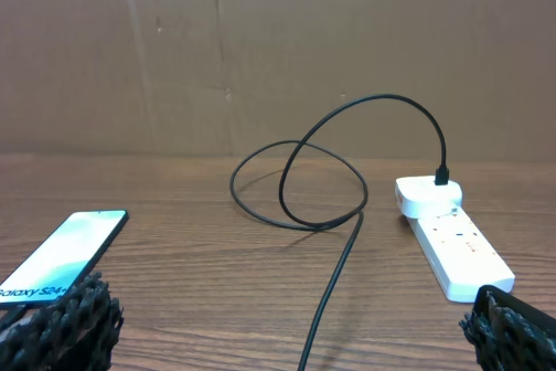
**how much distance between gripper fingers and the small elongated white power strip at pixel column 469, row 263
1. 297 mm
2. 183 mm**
1

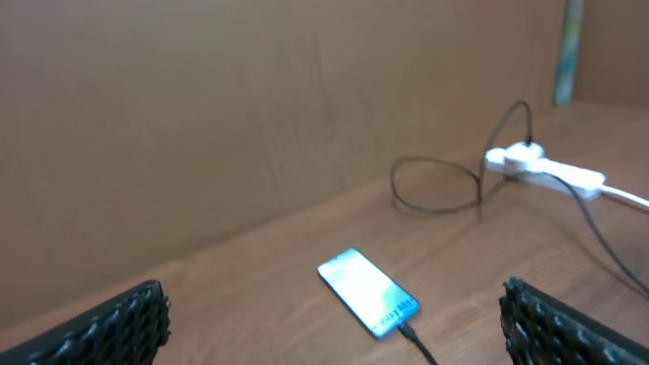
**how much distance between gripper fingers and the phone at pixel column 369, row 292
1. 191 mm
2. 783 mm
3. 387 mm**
3

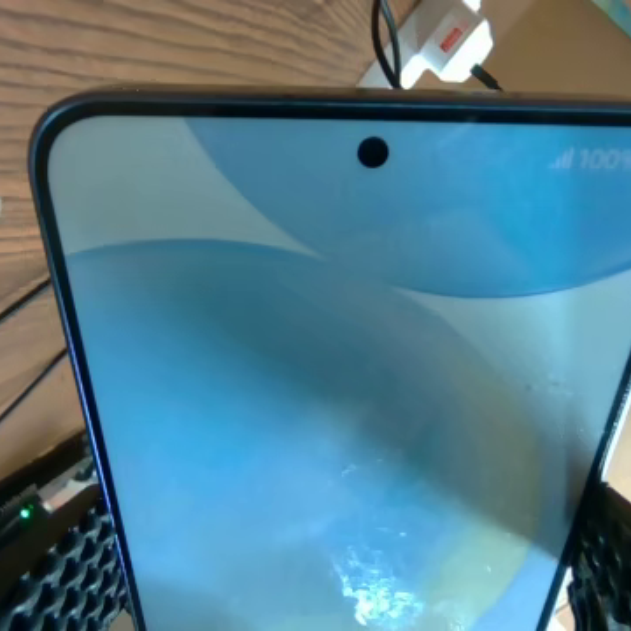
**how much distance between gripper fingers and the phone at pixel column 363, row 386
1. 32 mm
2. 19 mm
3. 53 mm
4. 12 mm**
1

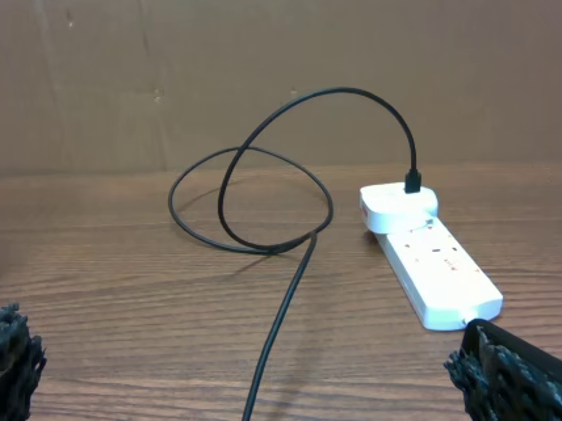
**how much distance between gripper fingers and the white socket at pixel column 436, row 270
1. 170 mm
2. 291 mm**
2

